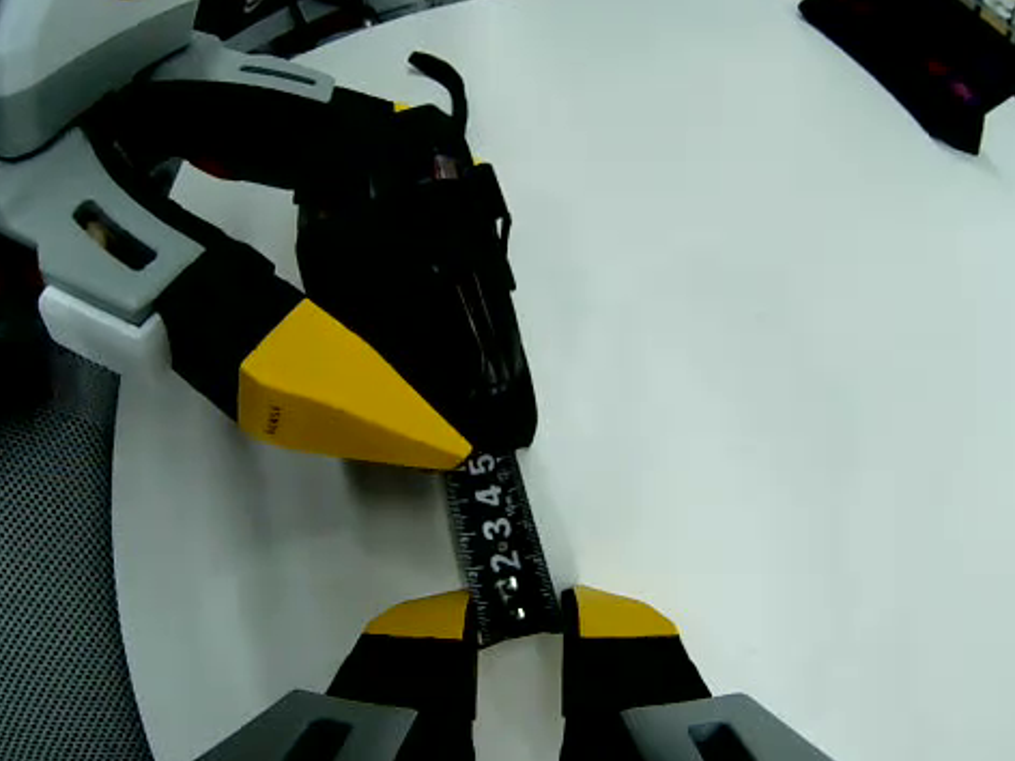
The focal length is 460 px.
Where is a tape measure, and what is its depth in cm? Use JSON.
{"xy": [499, 553], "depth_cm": 10.8}
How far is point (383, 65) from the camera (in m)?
0.279
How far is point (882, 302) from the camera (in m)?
0.149
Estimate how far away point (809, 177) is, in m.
0.179
